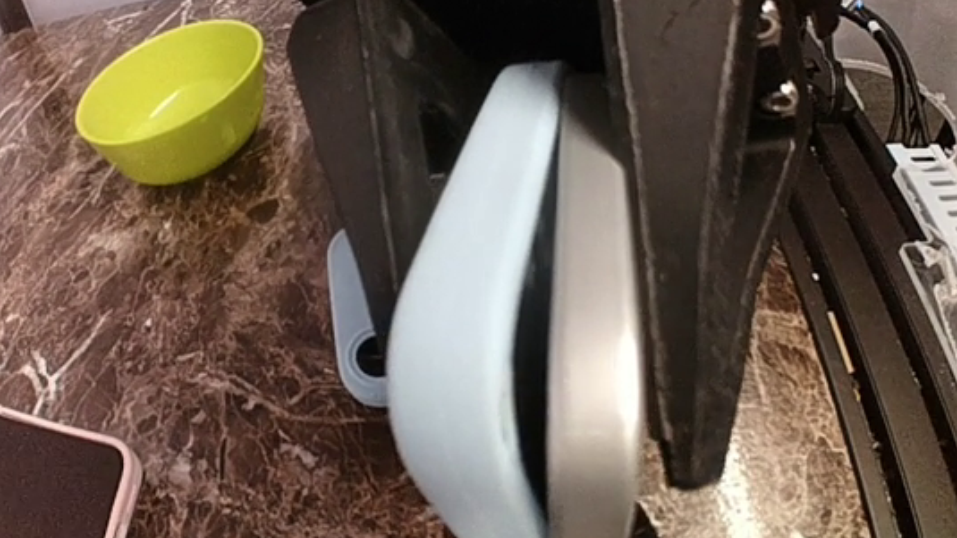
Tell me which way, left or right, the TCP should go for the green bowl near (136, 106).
left
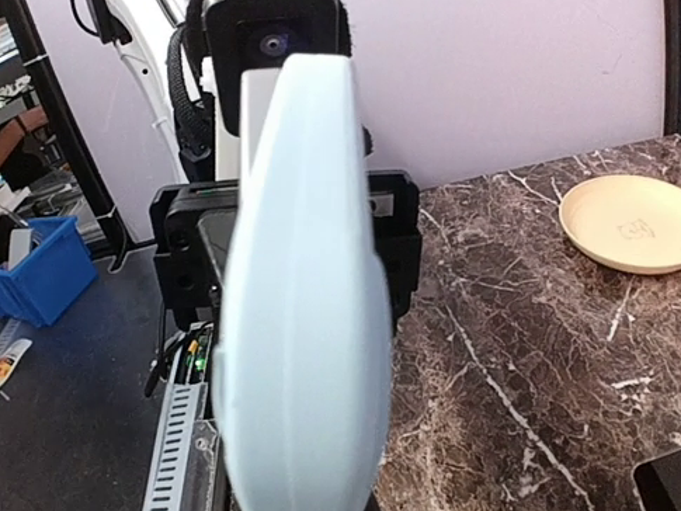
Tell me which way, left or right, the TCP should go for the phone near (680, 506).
right
